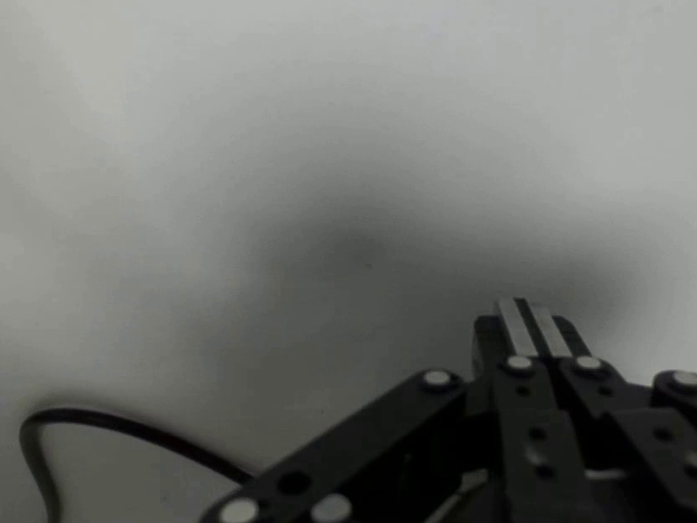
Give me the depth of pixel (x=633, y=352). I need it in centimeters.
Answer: 20.4 centimeters
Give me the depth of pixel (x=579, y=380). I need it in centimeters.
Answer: 11.7 centimeters
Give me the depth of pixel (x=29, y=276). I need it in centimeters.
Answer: 22.7 centimeters
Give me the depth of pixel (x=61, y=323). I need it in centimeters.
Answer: 24.4 centimeters
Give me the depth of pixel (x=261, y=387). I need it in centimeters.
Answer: 25.4 centimeters
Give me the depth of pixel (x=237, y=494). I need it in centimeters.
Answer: 9.0 centimeters
